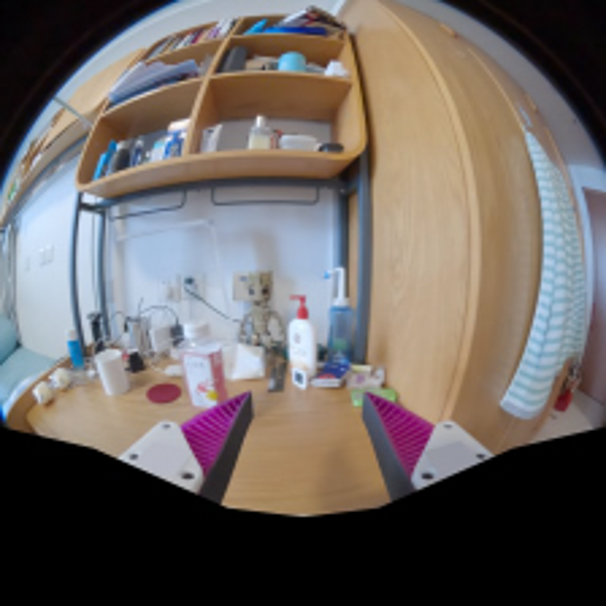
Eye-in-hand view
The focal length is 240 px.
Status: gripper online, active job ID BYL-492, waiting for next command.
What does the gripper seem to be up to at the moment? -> Hovering open over a cluttered desk
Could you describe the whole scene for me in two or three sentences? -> A fisheye view shows a desk crowded with bottles, a white mug, a pink and white box and some cables, with open shelves of books and toiletries above it. A tall wooden cabinet stands on the right, with a striped cloth hanging beside it. Two magenta and black gripper fingers reach in from the bottom, holding nothing.
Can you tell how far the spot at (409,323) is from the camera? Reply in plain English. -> Depth: 0.394 meters.
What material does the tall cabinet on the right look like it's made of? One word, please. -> Wood
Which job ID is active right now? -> BYL-492
